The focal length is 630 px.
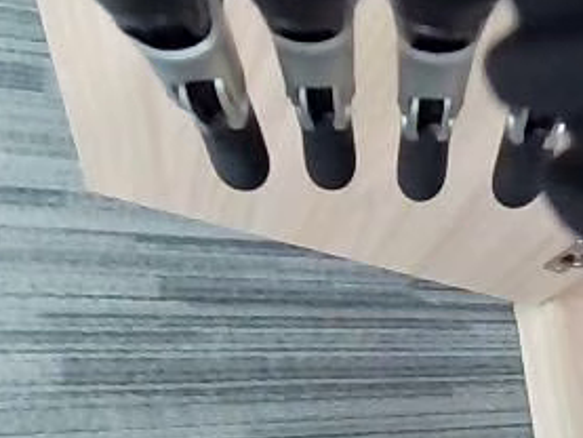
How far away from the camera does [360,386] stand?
58.0 centimetres

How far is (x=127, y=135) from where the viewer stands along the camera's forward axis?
0.443m

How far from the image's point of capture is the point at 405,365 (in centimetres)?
59.5

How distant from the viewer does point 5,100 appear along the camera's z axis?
0.653 metres

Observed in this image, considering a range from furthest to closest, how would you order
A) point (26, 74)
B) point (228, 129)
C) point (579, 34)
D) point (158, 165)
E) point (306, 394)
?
1. point (26, 74)
2. point (306, 394)
3. point (158, 165)
4. point (228, 129)
5. point (579, 34)

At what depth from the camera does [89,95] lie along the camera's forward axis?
15.93 inches

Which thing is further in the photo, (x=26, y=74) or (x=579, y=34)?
(x=26, y=74)

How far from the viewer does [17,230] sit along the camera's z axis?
603mm

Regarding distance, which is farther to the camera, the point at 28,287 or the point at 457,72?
the point at 28,287

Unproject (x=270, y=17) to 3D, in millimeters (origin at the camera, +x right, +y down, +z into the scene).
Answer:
(-3, -37, 128)

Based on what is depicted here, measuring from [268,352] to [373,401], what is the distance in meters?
0.107

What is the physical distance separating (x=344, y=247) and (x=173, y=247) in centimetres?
16.2

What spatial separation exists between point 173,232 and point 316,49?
0.492 m

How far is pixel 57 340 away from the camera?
1.859 feet

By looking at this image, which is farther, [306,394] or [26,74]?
[26,74]

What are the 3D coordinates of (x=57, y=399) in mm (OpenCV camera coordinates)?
(-186, 148, 546)

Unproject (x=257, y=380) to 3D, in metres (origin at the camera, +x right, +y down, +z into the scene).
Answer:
(-0.031, 0.144, 0.571)

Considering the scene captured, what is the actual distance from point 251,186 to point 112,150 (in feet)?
0.950

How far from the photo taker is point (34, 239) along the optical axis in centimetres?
60.1

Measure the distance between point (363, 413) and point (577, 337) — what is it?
21.4 centimetres

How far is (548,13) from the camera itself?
4.8cm

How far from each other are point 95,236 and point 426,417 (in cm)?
34.0

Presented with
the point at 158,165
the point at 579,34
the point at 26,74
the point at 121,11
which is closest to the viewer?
the point at 579,34
